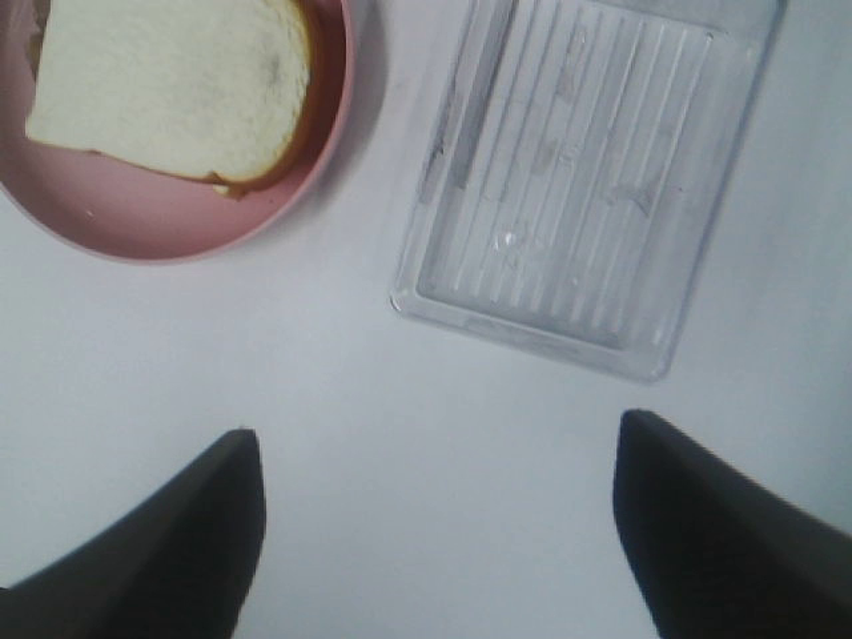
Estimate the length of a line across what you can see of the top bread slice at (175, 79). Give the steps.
Physical size ~ 12.9 cm
Edge pixels: (41, 59), (307, 99)
Size in the image = sqrt((307 - 41)**2 + (99 - 59)**2) = 269 px
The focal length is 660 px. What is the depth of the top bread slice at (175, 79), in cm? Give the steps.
Depth = focal length * physical size / size in the image = 660 * 12.9 / 269 = 31.7 cm
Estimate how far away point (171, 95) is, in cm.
30.7
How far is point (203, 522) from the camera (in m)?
0.091
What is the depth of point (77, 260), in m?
0.372
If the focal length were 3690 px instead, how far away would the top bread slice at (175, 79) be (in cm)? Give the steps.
Depth = focal length * physical size / size in the image = 3690 * 12.9 / 269 = 177.0 cm
